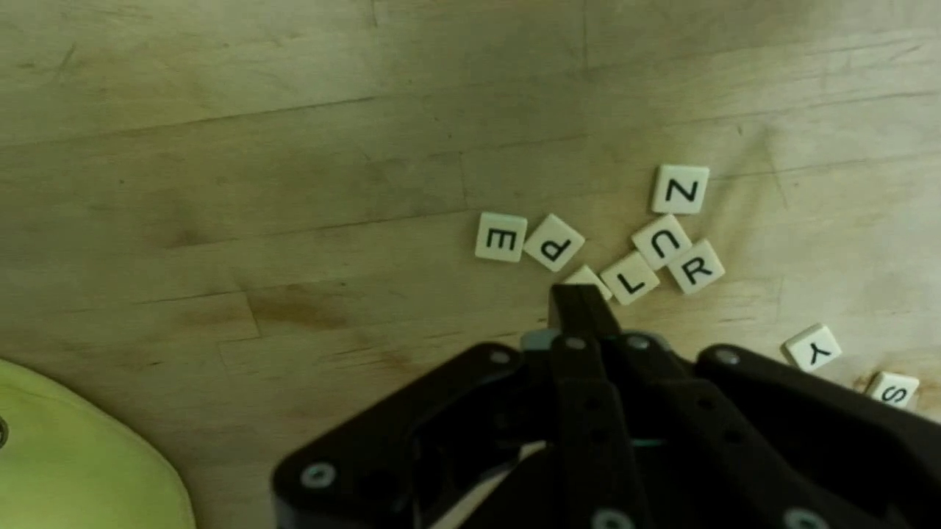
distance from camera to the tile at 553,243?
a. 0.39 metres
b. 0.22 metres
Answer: b
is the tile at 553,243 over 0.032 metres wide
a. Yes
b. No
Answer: b
